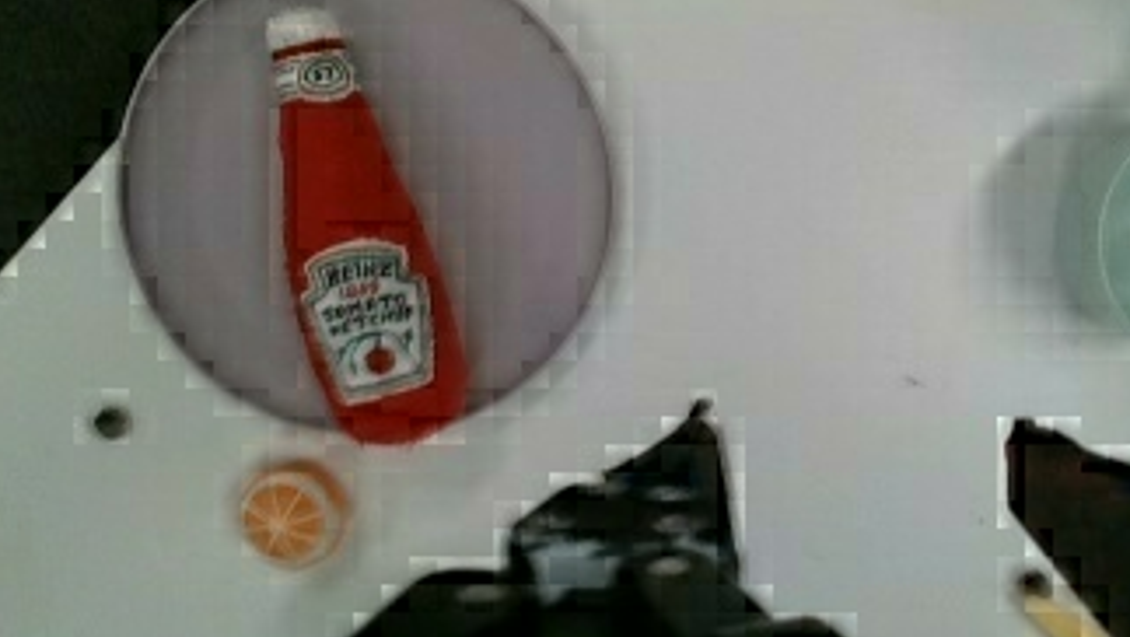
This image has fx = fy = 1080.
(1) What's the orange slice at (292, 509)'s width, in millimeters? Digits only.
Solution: 52
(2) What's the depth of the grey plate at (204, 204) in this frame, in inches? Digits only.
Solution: 21.8
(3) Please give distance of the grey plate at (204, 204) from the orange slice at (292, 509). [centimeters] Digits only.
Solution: 16.2
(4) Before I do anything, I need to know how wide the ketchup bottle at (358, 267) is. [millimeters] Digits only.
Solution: 62
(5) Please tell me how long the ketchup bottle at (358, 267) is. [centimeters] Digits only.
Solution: 22.2
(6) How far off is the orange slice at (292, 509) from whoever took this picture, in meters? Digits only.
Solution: 0.555
